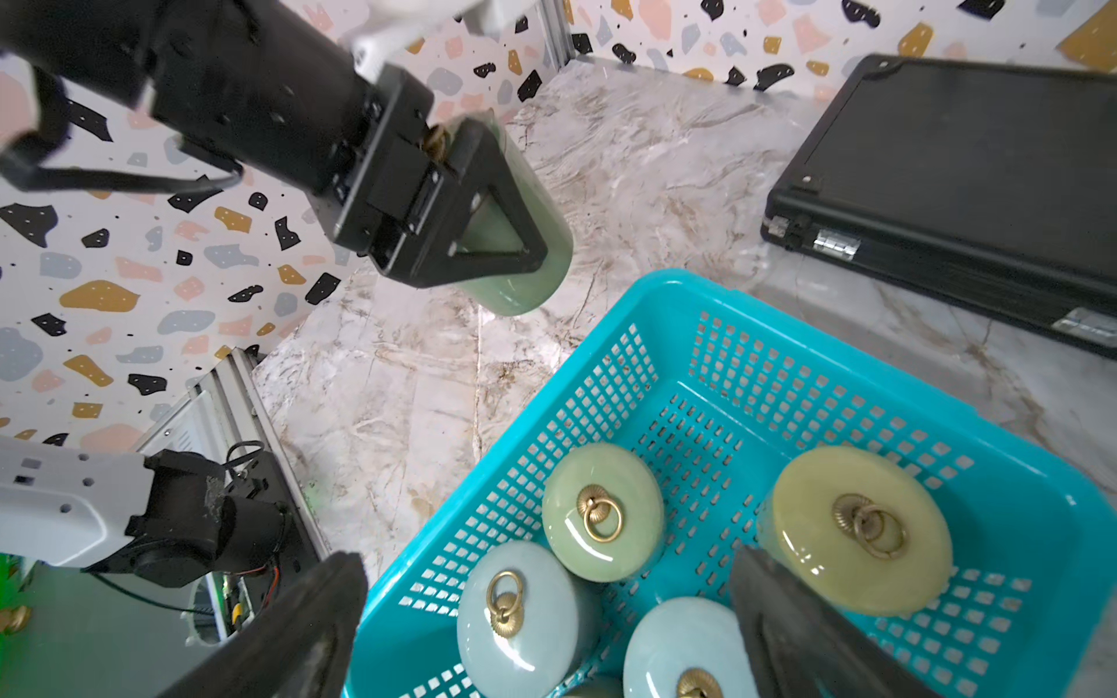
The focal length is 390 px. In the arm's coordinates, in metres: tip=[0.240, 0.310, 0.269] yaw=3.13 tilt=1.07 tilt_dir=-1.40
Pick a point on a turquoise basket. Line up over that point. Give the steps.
Turquoise basket: pixel (700, 379)
Spot straight below the gripper: (654, 603)
Gap right in the image ≈ 0.061 m
Gap up in the image ≈ 0.157 m
Image right, in the arm's axes = (cos(yaw), sin(yaw)) = (cos(3.13), sin(3.13)) = (-1.000, 0.012)
Image up, in the arm's axes = (-sin(yaw), cos(yaw)) = (-0.012, -1.000)
Move = gap right × image right + gap up × image up = 0.061 × (-1.000, 0.012) + 0.157 × (-0.012, -1.000) = (-0.063, -0.156) m
Goal = tip + move = (0.240, 0.310) + (-0.063, -0.156) = (0.177, 0.154) m
Length of the move = √((-0.063)² + (-0.156)²) = 0.168 m
Lined up already (within 0.02 m)? 0.168 ≥ 0.02, so no
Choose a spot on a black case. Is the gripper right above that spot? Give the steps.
Black case: pixel (948, 182)
Spot straight below the gripper: (654, 603)
Gap right in the image ≈ 0.272 m
Gap up in the image ≈ 0.268 m
Image right, in the arm's axes = (cos(yaw), sin(yaw)) = (cos(3.13), sin(3.13)) = (-1.000, 0.012)
Image up, in the arm's axes = (-sin(yaw), cos(yaw)) = (-0.012, -1.000)
Move = gap right × image right + gap up × image up = 0.272 × (-1.000, 0.012) + 0.268 × (-0.012, -1.000) = (-0.275, -0.265) m
Goal = tip + move = (0.240, 0.310) + (-0.275, -0.265) = (-0.035, 0.045) m
Length of the move = √((-0.275)² + (-0.265)²) = 0.382 m
Lined up (within 0.02 m)? 0.382 ≥ 0.02, so no
